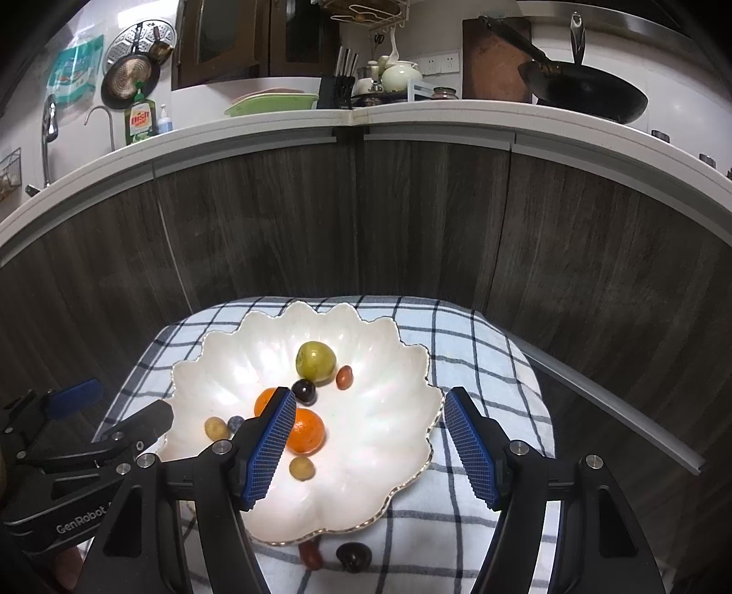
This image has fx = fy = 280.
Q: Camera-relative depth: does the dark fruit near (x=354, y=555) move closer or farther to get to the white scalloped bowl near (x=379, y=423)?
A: Farther
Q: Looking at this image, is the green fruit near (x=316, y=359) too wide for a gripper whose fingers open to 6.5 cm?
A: No
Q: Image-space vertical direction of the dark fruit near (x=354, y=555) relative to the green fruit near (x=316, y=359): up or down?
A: Down
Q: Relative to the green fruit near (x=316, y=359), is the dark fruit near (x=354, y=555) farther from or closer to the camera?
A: Closer
